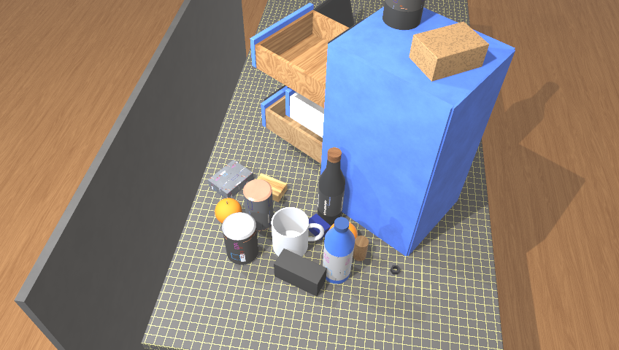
(1) What is the distance between the bottle at pixel (339, 251) and the box at pixel (231, 179), measured point to point? Use m. Round it. Answer in a sentence.
Solution: As the crow flies, the bottle at pixel (339, 251) to the box at pixel (231, 179) is 0.4 m.
(2) What is the distance between the can at pixel (240, 238) and the point at (250, 78), measured point to point? Use m. Round it. Answer in a sentence.
Solution: As the crow flies, the can at pixel (240, 238) to the point at (250, 78) is 0.7 m.
(3) What is the distance between the point at (298, 195) and the point at (262, 21), measured point to point? Use m. Round it. Answer in a sentence.
Solution: As the crow flies, the point at (298, 195) to the point at (262, 21) is 0.8 m.
